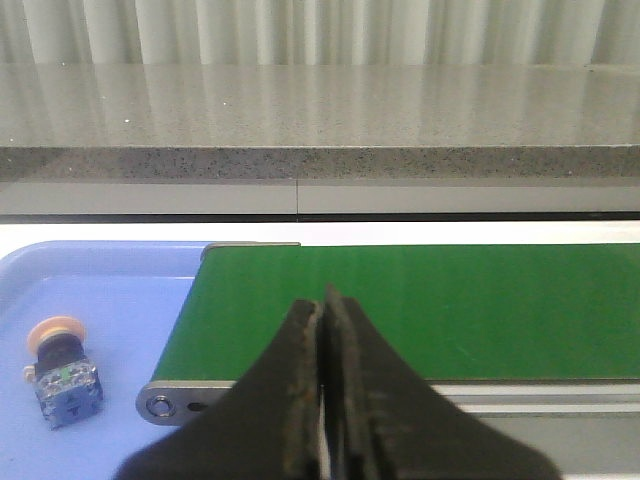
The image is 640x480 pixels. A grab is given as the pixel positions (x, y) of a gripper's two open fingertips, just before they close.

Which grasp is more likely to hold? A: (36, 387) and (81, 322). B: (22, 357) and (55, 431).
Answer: B

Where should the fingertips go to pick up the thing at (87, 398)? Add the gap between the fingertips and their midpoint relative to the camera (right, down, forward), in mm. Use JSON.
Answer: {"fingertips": [[22, 393], [105, 364]], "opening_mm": 54, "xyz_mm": [-182, 115, 352]}

